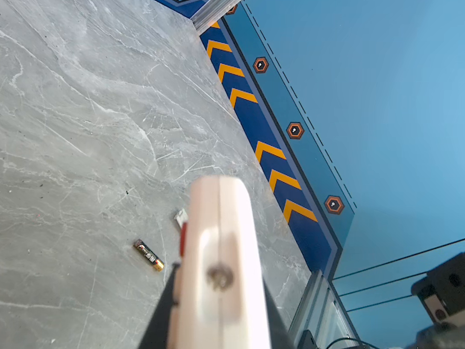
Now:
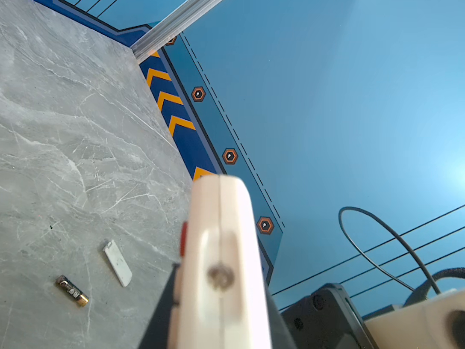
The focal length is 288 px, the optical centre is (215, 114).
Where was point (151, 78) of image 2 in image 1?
[211, 49]
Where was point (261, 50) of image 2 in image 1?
[332, 14]
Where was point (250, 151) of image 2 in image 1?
[318, 125]
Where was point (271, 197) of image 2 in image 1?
[341, 176]
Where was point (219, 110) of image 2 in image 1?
[283, 81]
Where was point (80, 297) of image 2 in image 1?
[156, 262]
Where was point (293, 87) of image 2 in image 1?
[370, 53]
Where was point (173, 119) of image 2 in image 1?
[234, 91]
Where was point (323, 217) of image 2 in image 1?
[402, 201]
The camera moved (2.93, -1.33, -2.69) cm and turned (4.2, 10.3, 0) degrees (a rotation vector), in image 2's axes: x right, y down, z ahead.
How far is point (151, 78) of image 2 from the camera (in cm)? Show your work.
In image 1: (211, 49)
Lens distortion: small
Corrected for the turn = (211, 49) rotated by (-4.2, -10.3, 0) degrees = (159, 70)
Shift in x = 159 − 151 = 8 px, too small to triangulate
Depth ≈ 92.0 cm
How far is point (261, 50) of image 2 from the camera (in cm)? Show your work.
In image 1: (332, 14)
Lens distortion: small, but non-square pixels can throw off triangulation
Depth ≈ 81.0 cm
